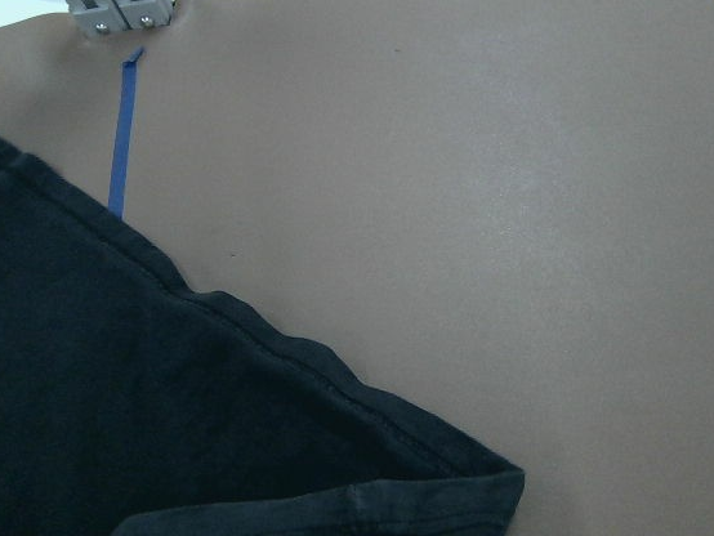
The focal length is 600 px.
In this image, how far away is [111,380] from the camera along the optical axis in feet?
1.04

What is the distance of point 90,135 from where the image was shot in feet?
1.29

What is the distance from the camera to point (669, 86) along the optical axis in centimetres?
35.7

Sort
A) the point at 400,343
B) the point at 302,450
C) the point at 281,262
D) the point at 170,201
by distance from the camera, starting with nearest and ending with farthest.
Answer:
the point at 302,450 → the point at 400,343 → the point at 281,262 → the point at 170,201

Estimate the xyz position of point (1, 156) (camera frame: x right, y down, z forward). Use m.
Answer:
(-0.232, -0.073, 0.387)

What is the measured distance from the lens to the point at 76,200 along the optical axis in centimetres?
36.6

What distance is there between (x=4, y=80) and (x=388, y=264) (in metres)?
0.31

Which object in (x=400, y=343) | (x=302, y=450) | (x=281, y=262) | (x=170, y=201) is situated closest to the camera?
(x=302, y=450)

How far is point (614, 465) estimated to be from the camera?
0.28m

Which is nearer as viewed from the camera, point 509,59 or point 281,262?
point 281,262

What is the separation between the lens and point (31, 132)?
1.312 feet

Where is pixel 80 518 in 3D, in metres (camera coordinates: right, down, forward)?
(-0.133, 0.121, 0.290)

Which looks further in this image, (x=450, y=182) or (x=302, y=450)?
(x=450, y=182)

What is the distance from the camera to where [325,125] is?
14.72 inches

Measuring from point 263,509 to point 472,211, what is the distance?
0.19 m

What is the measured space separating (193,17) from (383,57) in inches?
5.64

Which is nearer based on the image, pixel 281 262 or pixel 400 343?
pixel 400 343

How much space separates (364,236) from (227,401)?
0.12 m

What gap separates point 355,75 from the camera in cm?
38.8

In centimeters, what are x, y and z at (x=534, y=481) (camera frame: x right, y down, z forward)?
(8.2, 9.9, 27.8)

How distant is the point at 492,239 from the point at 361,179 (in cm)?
8.5

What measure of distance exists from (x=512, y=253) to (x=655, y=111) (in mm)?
128

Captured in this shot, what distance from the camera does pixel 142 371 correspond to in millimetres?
315
